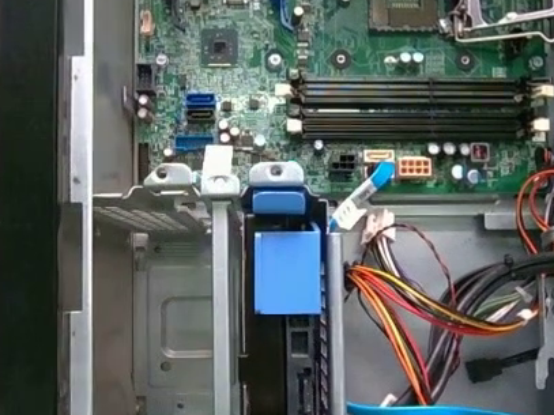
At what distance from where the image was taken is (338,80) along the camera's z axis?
1.041 feet

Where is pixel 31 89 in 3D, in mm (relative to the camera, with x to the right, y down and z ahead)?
(-71, -34, 158)

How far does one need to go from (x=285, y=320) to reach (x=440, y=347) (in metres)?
0.122

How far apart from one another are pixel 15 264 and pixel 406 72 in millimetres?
248

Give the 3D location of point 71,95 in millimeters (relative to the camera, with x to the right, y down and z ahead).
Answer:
(-61, -33, 164)

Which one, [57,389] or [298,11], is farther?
[298,11]

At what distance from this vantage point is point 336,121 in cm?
31.3

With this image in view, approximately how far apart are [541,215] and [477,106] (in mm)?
74

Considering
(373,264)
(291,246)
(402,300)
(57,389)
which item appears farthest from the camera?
(373,264)

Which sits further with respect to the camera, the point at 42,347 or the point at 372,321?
the point at 372,321

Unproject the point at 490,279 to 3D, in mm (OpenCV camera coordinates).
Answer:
(111, 37, 274)

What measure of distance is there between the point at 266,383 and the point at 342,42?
0.732 feet

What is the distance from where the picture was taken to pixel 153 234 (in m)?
0.323

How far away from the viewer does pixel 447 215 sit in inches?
12.74

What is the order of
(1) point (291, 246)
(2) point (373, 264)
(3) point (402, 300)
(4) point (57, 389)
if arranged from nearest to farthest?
(4) point (57, 389) → (1) point (291, 246) → (3) point (402, 300) → (2) point (373, 264)

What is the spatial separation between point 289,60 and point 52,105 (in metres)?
0.189

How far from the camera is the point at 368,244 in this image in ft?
1.026

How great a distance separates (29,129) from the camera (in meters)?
0.157

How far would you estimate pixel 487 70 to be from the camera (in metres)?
0.326

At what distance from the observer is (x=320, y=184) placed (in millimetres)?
315

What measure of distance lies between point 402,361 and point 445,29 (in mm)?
200

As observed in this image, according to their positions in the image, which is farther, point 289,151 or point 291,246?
point 289,151

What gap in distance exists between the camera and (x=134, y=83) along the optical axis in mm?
314
